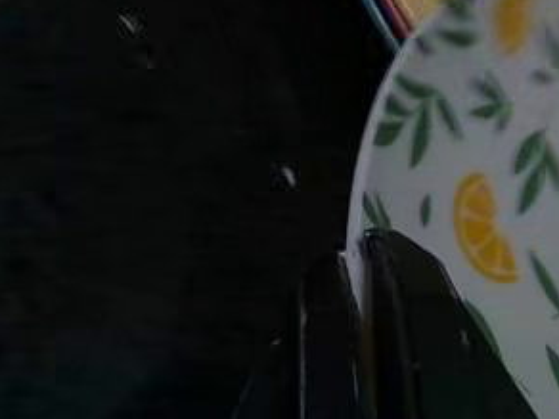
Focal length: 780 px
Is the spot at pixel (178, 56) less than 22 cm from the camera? yes
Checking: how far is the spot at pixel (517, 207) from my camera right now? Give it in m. 0.155 m
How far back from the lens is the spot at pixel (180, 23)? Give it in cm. 16.6 cm
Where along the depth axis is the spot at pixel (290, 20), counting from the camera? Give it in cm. 17.5 cm
